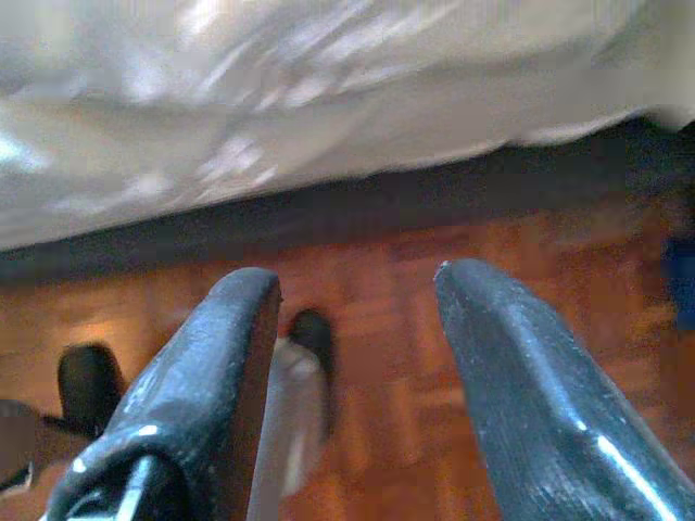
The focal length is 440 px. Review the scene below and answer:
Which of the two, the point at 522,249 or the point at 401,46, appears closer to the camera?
the point at 401,46

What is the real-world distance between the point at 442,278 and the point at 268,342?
1.62 inches

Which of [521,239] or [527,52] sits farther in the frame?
[521,239]

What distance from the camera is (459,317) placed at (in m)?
0.088

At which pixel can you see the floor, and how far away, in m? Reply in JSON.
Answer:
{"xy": [381, 411], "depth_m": 0.703}

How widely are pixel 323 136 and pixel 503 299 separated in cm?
26.5

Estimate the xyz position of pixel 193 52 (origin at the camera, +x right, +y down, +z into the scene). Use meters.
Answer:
(-0.078, -0.104, 0.222)

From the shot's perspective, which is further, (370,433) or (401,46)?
(370,433)

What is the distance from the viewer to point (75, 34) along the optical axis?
0.201 m

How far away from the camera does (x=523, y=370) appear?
0.204ft

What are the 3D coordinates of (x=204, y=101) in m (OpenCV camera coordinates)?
(-0.084, -0.091, 0.256)

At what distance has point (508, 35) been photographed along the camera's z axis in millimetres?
236

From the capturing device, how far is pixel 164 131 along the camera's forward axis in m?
0.282

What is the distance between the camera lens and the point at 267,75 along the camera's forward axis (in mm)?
249

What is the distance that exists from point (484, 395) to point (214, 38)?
0.208 m

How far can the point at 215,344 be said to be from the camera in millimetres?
65

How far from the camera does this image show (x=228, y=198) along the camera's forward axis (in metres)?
0.386
